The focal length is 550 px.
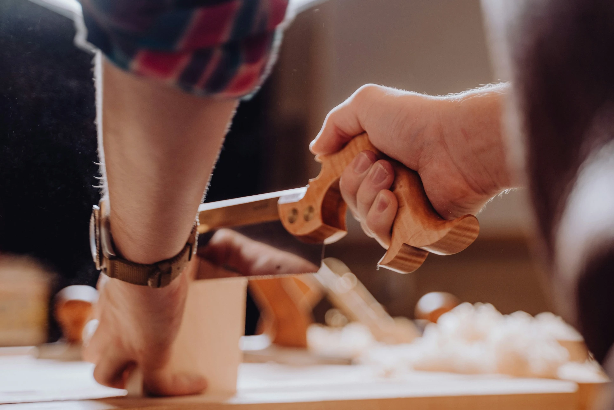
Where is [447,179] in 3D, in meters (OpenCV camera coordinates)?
(0.12, -0.02, 0.46)

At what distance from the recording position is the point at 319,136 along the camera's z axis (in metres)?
0.49

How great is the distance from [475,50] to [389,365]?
42 cm

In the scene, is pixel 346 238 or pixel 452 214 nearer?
pixel 452 214

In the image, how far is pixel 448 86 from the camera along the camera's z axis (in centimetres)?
62

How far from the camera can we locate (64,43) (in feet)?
1.63

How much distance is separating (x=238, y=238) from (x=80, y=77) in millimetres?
203

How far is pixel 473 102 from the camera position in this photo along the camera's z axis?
469 mm

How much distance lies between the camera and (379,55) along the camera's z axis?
0.58 meters

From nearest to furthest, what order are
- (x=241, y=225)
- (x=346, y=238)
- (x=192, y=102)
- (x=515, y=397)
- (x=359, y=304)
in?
(x=192, y=102), (x=241, y=225), (x=515, y=397), (x=359, y=304), (x=346, y=238)

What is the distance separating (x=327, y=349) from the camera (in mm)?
921

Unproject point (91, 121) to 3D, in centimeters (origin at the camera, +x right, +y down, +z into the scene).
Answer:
(-19, -7, 49)

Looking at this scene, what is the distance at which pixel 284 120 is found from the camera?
0.67 meters

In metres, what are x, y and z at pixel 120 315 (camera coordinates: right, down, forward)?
(-0.16, 0.09, 0.47)

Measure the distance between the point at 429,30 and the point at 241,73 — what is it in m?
0.38

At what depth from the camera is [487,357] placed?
71cm

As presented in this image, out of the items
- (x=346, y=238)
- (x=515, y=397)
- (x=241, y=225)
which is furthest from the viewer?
(x=346, y=238)

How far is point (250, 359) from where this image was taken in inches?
32.7

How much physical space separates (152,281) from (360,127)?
0.22m

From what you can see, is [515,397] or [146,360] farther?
[515,397]

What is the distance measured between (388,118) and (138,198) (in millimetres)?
228

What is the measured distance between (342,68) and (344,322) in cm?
87
